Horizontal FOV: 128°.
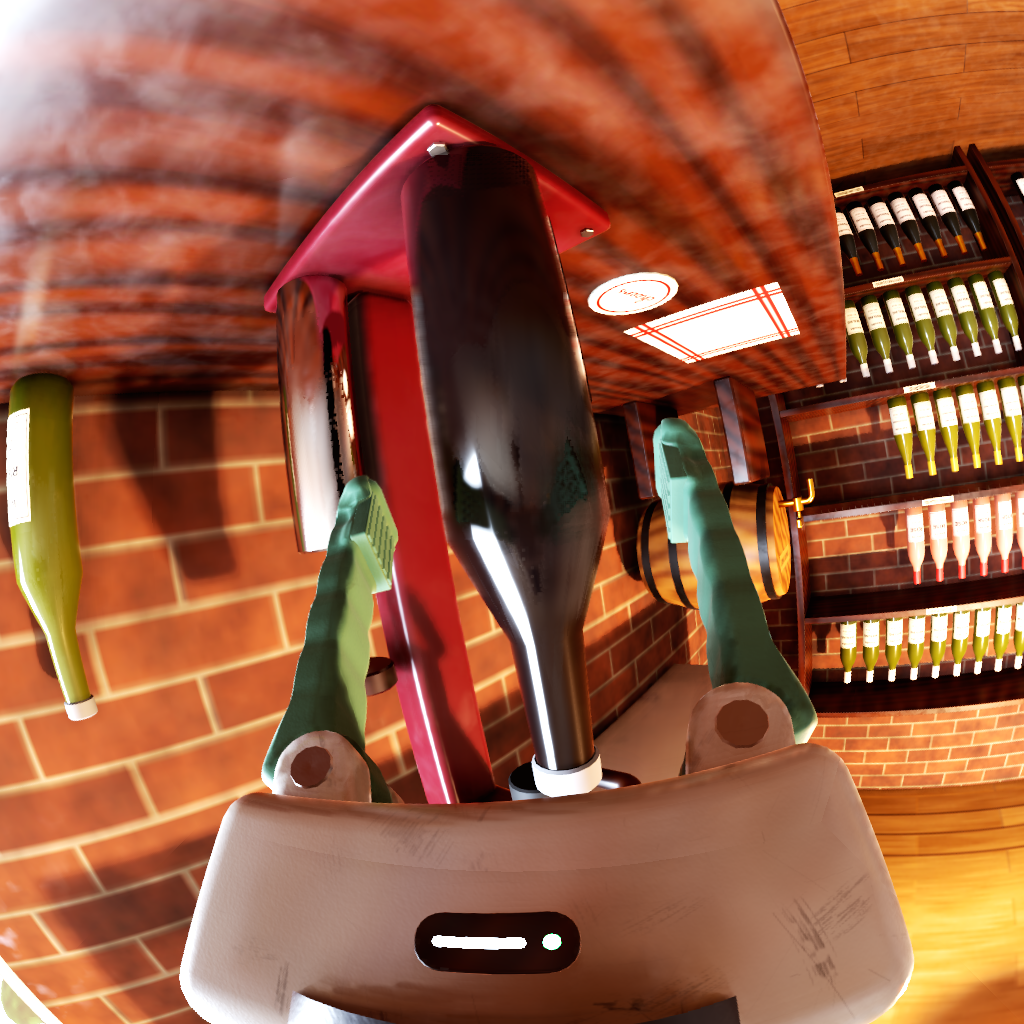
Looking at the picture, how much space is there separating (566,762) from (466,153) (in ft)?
0.940

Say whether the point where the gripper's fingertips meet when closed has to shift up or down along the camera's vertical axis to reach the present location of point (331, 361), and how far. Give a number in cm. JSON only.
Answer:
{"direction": "up", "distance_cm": 8.3}

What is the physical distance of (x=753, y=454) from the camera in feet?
2.865

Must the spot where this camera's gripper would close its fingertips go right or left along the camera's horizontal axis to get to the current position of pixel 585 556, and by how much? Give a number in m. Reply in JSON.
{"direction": "right", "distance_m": 0.027}

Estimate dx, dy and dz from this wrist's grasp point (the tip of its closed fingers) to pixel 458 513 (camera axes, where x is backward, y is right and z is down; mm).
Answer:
(-2, -24, 12)

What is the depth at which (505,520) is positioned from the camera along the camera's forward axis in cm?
16.8

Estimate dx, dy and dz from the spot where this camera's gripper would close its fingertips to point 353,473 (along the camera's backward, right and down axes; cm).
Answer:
(-9.2, -10.0, -1.3)

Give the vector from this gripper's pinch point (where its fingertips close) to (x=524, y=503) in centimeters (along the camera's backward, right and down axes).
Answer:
(1.0, 0.2, 0.8)

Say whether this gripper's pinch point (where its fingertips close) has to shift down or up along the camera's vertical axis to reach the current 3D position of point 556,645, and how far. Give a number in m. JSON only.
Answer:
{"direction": "down", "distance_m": 0.067}

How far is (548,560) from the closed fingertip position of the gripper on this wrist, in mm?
32

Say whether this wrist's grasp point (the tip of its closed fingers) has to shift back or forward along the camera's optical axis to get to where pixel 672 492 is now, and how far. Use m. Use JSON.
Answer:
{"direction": "back", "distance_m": 0.041}

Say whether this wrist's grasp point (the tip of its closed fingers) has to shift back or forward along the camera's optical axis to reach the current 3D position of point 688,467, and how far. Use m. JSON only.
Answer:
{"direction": "back", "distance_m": 0.040}

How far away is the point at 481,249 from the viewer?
0.545 ft

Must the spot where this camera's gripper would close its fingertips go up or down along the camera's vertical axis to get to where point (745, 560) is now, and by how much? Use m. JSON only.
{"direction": "down", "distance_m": 0.022}

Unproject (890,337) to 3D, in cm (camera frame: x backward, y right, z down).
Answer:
(-133.7, 156.4, -72.1)

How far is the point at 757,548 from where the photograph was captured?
0.824m

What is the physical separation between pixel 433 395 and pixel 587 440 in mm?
65

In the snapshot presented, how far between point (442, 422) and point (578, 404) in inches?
2.16

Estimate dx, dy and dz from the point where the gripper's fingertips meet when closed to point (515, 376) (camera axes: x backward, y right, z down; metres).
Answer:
(0.010, -0.001, -0.040)

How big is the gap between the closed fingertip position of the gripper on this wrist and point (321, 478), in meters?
0.140
